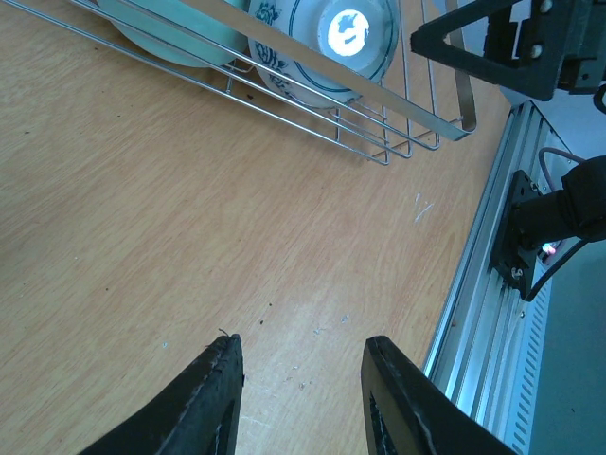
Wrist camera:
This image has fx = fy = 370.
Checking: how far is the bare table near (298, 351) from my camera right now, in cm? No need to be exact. 29 cm
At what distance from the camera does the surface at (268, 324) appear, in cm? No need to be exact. 28 cm
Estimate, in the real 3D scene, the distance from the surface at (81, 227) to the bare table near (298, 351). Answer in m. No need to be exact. 0.18 m
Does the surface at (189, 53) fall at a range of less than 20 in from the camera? Yes
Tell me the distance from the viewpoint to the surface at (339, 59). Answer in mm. 258 mm
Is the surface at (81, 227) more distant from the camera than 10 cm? Yes
